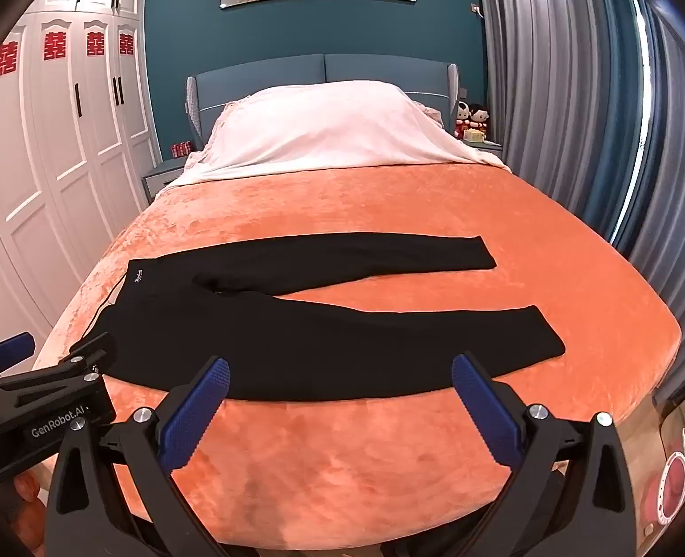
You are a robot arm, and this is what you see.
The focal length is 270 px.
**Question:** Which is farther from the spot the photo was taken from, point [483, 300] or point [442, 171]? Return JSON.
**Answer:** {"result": "point [442, 171]"}

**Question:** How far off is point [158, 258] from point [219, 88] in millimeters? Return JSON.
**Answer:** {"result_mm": 1511}

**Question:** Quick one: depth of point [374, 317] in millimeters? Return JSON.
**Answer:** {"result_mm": 447}

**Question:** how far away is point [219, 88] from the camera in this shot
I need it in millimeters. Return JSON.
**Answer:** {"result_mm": 1393}

